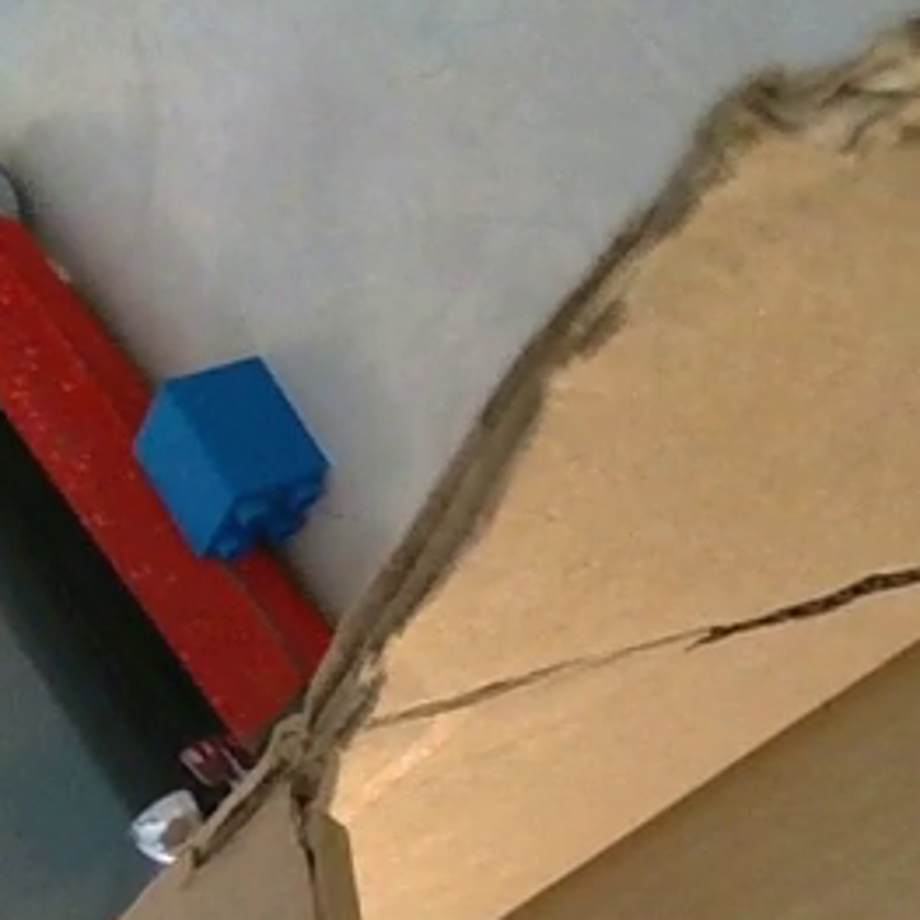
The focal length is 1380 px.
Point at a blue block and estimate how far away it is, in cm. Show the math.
Pixel: (225, 456)
Edges: (180, 378), (286, 543)
Size in pixels = √((286 - 180)² + (543 - 378)²) = 196 px
Real size ≈ 5.4 cm
Distance from the camera = focal length × real size / size in pixels = 1380 × 5.4 / 196 = 38.0 cm
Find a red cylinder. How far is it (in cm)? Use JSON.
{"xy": [99, 463], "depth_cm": 39.3}
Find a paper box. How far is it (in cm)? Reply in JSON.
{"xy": [886, 872], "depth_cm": 24.6}
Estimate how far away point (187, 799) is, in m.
0.381
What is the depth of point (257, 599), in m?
0.375
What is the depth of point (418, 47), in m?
0.290
